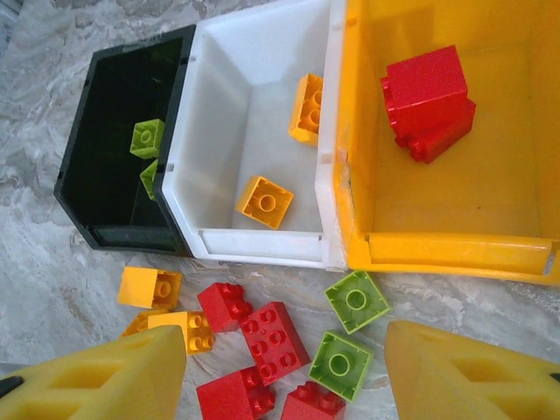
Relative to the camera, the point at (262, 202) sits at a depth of 0.27 m.
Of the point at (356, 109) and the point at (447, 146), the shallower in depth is the point at (356, 109).
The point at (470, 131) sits 0.24 m from the camera.
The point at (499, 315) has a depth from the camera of 0.20 m.
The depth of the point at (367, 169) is 0.22 m.
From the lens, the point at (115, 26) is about 0.46 m away.
